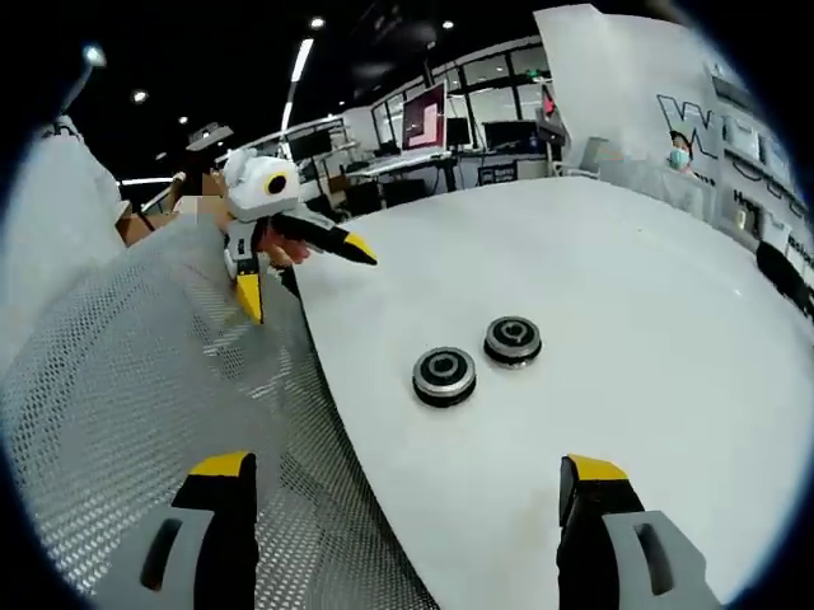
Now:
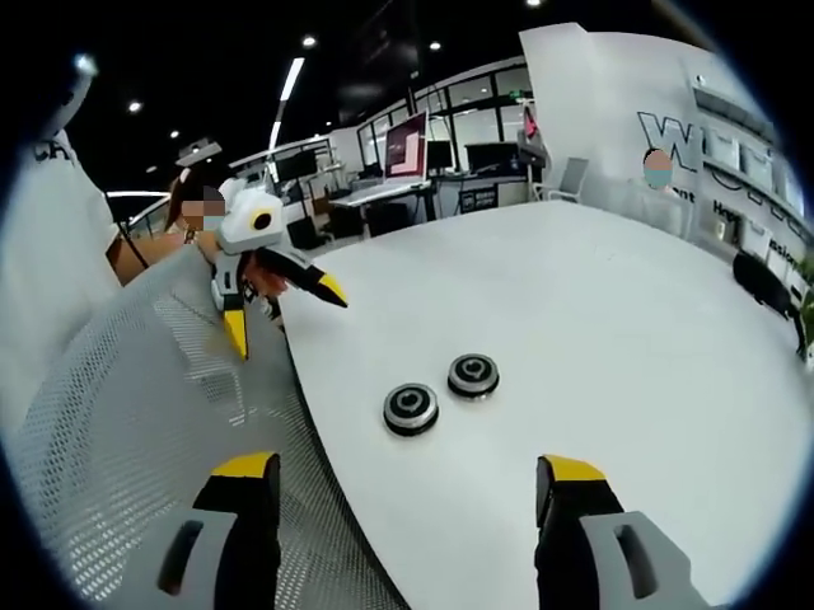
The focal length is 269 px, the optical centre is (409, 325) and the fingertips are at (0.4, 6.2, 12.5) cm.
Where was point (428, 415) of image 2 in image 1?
[464, 383]
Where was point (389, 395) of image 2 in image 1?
[420, 360]
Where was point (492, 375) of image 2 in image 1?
[535, 339]
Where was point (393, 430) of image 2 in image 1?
[423, 399]
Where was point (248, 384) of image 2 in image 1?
[261, 349]
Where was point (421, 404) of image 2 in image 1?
[457, 371]
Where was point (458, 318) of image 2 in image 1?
[490, 281]
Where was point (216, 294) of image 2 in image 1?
[229, 261]
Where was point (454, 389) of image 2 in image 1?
[492, 354]
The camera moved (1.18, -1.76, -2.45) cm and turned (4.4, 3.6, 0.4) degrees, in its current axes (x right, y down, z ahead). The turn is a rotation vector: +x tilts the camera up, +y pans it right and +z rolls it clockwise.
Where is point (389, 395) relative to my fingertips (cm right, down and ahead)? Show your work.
In image 1: (420, 360)
Lens distortion: too large to triangulate
Depth by eye ≈ 21.7 cm
Right of the camera ≈ -1.6 cm
Down from the camera ≈ 5.8 cm
From the fingertips = (right, down, depth) - fingertips = (-1.6, 5.8, 21.7) - (0.4, 6.2, 12.5) = (-2.0, -0.4, 9.2) cm
Would the fingertips close on that exact spot? no
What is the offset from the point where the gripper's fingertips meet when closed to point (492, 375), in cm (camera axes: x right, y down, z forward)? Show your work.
In image 1: (535, 339)
Lens distortion: too large to triangulate
Depth by eye ≈ 21.6 cm
Right of the camera ≈ 7.0 cm
Down from the camera ≈ 4.2 cm
From the fingertips = (right, down, depth) - fingertips = (7.0, 4.2, 21.6) - (0.4, 6.2, 12.5) = (6.6, -2.0, 9.1) cm
Would the fingertips close on that exact spot? no
